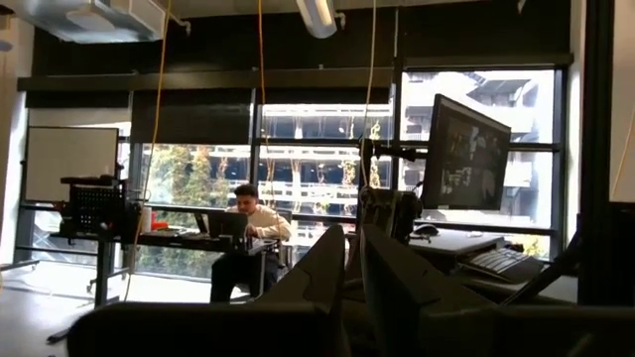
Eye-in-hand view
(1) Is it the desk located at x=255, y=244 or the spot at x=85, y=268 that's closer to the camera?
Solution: the desk located at x=255, y=244
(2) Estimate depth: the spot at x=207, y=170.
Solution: roughly 346 centimetres
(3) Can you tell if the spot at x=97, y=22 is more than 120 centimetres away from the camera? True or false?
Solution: true
